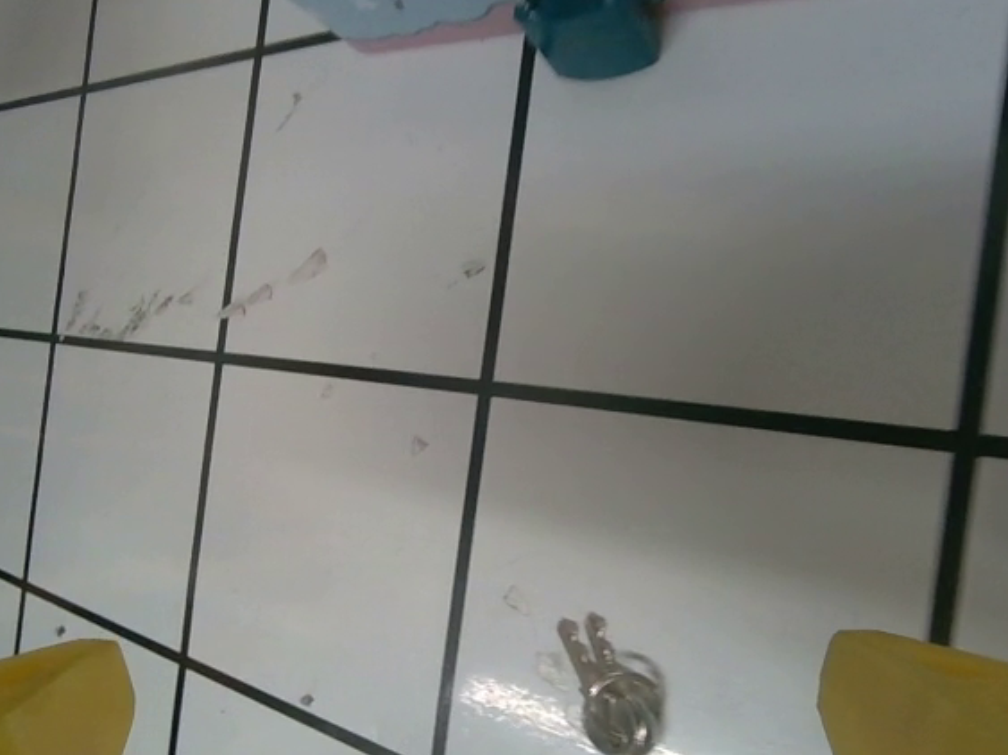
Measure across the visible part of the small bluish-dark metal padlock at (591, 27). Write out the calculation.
Physical span ≈ 2.9 cm
Opposite edges: (523, 27), (657, 27)
Span in pixels = 657 - 523 = 134 px
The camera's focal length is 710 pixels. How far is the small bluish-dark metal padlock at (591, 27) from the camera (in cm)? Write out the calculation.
Distance = focal length · physical span / span in pixels = 710 · 2.9 / 134 = 15.4 cm
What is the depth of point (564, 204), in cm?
16.9
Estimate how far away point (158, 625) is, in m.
0.237
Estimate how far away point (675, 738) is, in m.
0.148
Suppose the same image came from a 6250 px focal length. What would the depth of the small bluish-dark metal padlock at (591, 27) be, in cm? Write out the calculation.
Distance = focal length · physical span / span in pixels = 6250 · 2.9 / 134 = 135.3 cm
